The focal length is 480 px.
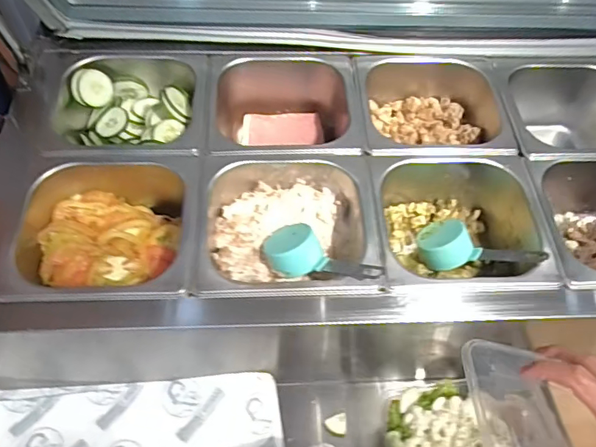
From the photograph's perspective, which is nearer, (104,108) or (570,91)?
(104,108)

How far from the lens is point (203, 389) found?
1.685 feet

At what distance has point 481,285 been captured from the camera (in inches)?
18.31

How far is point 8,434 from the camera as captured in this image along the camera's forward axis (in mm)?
485

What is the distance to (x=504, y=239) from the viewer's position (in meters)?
0.55

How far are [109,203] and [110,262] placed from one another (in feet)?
0.30

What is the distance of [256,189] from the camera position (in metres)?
0.55

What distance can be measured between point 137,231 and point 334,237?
0.698ft

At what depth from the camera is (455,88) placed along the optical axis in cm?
64.2

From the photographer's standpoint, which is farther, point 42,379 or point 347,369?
point 347,369

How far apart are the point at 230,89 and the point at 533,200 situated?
0.38 meters

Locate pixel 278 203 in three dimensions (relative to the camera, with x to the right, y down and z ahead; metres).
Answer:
(-0.021, -0.023, 0.536)

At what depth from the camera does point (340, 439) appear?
511 millimetres

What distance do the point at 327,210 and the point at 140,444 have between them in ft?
1.02

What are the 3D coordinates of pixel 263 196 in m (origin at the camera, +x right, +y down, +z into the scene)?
(-0.038, -0.030, 0.540)

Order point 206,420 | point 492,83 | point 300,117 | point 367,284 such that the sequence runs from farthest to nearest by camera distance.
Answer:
point 300,117 > point 492,83 > point 206,420 > point 367,284

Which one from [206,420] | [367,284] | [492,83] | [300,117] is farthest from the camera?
[300,117]

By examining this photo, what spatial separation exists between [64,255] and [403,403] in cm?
36.2

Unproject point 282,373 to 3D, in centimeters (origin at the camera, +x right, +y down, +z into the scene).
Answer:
(-2.0, 19.7, 63.4)

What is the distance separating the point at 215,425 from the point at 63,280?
0.21m

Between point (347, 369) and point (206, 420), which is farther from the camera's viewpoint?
point (347, 369)

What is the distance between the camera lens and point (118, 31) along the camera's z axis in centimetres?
62.7

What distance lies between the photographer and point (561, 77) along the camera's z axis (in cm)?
65.7
